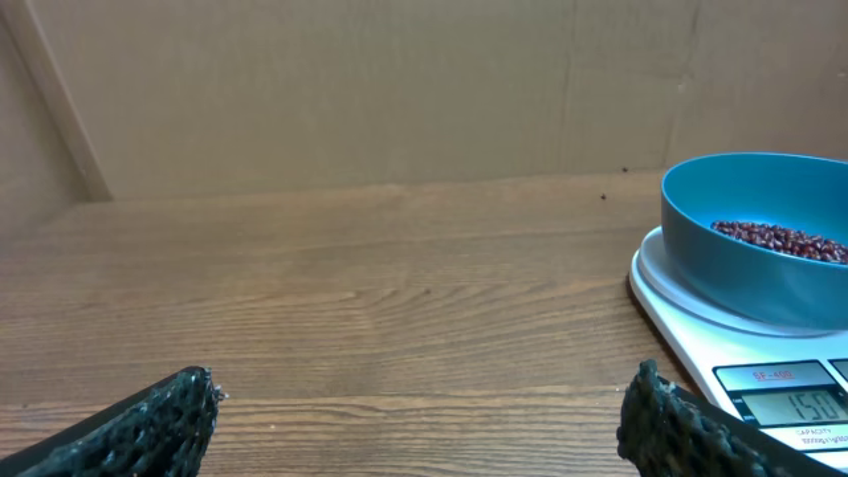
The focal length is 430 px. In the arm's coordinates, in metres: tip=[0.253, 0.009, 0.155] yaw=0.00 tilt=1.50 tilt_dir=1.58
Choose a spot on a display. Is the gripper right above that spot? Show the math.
Display: at (796, 406)
Going straight down, the gripper lands: below the image
Error right in the image ≈ 0.210 m
Error up in the image ≈ 0.104 m
Image right, in the arm's axes = (cos(yaw), sin(yaw)) = (cos(0.00), sin(0.00)) = (1.000, 0.000)
Image up, in the arm's axes = (-sin(yaw), cos(yaw)) = (0.000, 1.000)
Move = error right × image right + error up × image up = 0.210 × (1.000, 0.000) + 0.104 × (0.000, 1.000) = (0.210, 0.104) m
Target = tip + move = (0.253, 0.009) + (0.210, 0.104) = (0.463, 0.113) m
Distance to move = √(0.210² + 0.104²) = 0.234 m
Lined up (within 0.02 m)? 0.234 ≥ 0.02, so no
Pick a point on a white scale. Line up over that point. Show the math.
White scale: at (766, 370)
Going straight down, the gripper lands: below the image
Error right in the image ≈ 0.208 m
Error up in the image ≈ 0.128 m
Image right, in the arm's axes = (cos(yaw), sin(yaw)) = (cos(0.00), sin(0.00)) = (1.000, 0.000)
Image up, in the arm's axes = (-sin(yaw), cos(yaw)) = (0.000, 1.000)
Move = error right × image right + error up × image up = 0.208 × (1.000, 0.000) + 0.128 × (0.000, 1.000) = (0.208, 0.128) m
Target = tip + move = (0.253, 0.009) + (0.208, 0.128) = (0.461, 0.137) m
Distance to move = √(0.208² + 0.128²) = 0.244 m
Lined up before the move (within 0.02 m)? 0.244 ≥ 0.02, so no
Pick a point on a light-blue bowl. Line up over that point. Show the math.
Light-blue bowl: at (778, 190)
Going straight down, the gripper lands: below the image
Error right in the image ≈ 0.289 m
Error up in the image ≈ 0.265 m
Image right, in the arm's axes = (cos(yaw), sin(yaw)) = (cos(0.00), sin(0.00)) = (1.000, 0.000)
Image up, in the arm's axes = (-sin(yaw), cos(yaw)) = (0.000, 1.000)
Move = error right × image right + error up × image up = 0.289 × (1.000, 0.000) + 0.265 × (0.000, 1.000) = (0.289, 0.265) m
Target = tip + move = (0.253, 0.009) + (0.289, 0.265) = (0.542, 0.274) m
Distance to move = √(0.289² + 0.265²) = 0.392 m
Lined up before the move (within 0.02 m)? 0.392 ≥ 0.02, so no
